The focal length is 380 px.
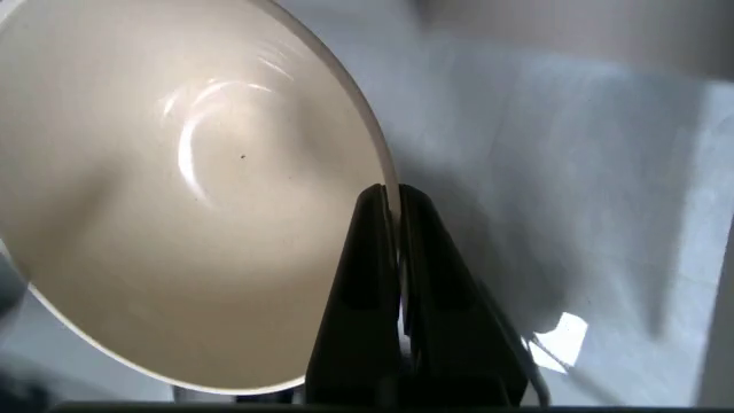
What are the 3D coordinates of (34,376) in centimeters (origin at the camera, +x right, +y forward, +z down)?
(-53.0, 60.0, 27.5)

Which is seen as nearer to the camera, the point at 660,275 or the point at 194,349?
the point at 194,349

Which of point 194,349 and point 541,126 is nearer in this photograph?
point 194,349

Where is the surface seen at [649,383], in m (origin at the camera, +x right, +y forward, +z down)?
(0.426, 0.558, 0.267)

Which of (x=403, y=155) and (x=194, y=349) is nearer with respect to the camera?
(x=194, y=349)

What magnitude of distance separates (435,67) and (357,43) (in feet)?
0.465

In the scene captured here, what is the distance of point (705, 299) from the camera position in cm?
52.0

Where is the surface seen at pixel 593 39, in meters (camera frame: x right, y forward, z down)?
(0.260, 0.424, -0.189)

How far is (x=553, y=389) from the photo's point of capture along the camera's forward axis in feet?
1.989

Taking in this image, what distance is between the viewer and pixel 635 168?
1.734 ft

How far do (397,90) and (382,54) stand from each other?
65 mm

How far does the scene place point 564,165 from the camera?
0.559m

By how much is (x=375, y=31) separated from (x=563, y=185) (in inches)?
15.26

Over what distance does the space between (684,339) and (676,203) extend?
0.197 metres

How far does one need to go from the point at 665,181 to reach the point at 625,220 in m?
0.072

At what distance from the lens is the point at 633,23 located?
1.345ft

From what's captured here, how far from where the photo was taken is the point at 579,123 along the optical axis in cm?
54.6

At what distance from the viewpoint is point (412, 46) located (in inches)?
24.03

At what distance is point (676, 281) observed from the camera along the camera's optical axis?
0.529m

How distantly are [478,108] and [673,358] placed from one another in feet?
1.527

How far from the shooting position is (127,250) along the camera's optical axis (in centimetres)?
16.9
